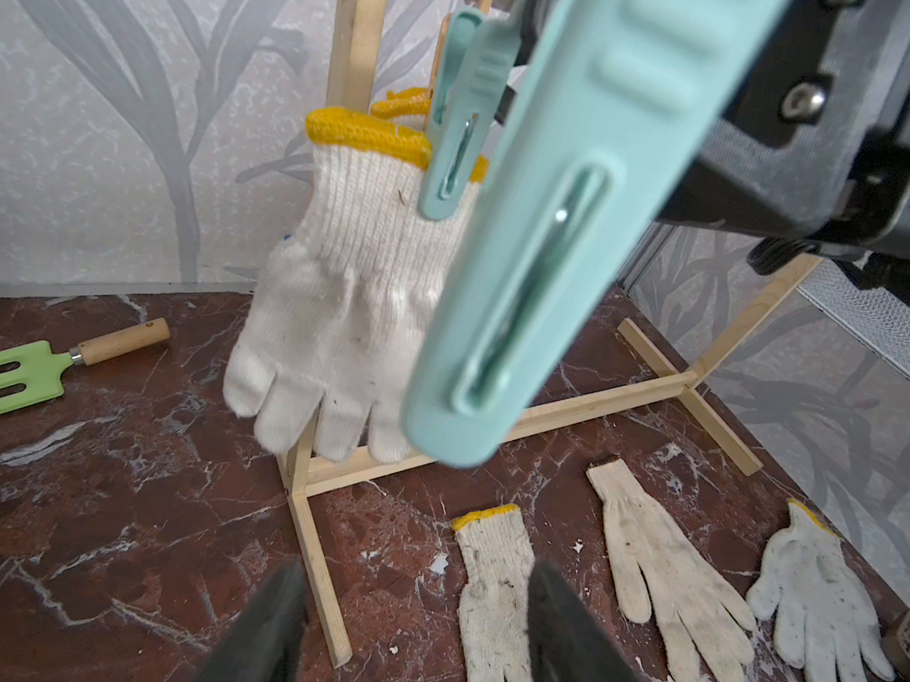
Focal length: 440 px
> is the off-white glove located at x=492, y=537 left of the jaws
No.
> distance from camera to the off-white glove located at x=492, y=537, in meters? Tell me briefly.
The depth is 0.429 m.
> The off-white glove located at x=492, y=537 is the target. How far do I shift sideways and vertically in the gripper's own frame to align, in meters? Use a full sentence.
It's 0.077 m to the right and 0.271 m down in the gripper's frame.
